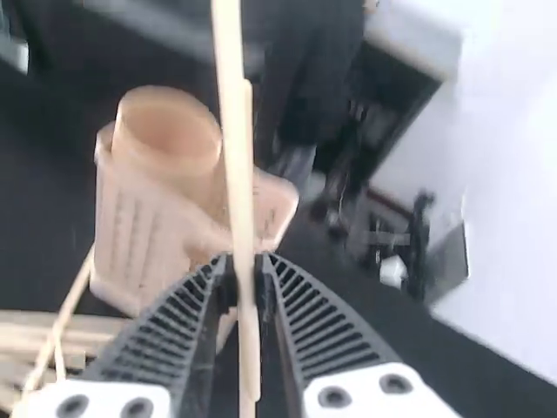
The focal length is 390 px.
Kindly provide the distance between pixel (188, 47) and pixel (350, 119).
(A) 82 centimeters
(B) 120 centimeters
A

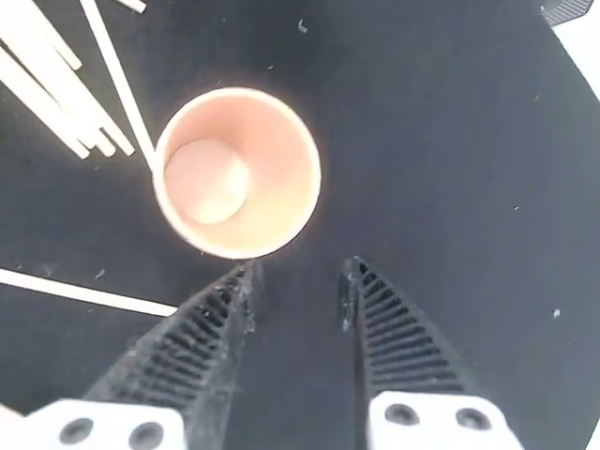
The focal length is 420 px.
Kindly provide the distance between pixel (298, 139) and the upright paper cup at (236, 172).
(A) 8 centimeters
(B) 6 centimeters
A

